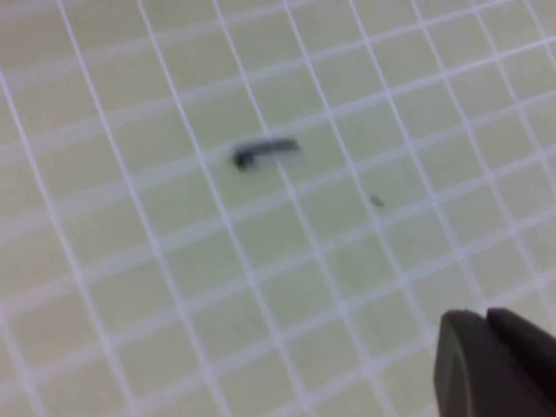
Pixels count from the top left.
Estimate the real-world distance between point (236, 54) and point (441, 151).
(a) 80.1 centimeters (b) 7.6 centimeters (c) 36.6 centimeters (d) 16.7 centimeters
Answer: (d)
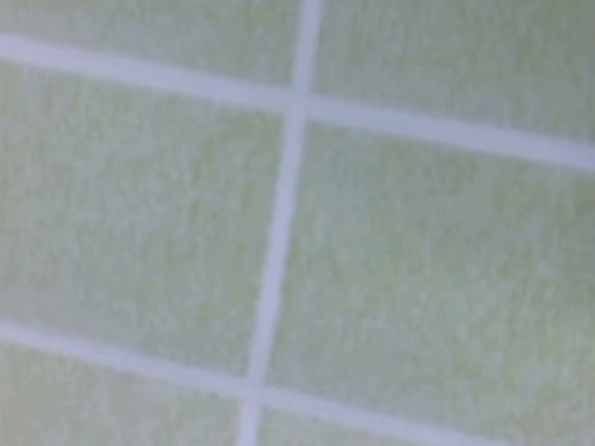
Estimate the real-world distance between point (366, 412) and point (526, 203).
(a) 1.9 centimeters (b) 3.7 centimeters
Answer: (b)
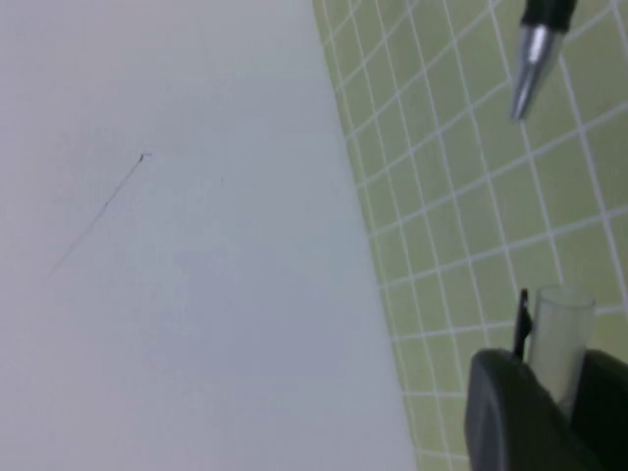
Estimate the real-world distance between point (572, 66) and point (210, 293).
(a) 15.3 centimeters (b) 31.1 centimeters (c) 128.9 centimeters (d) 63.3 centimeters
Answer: (b)
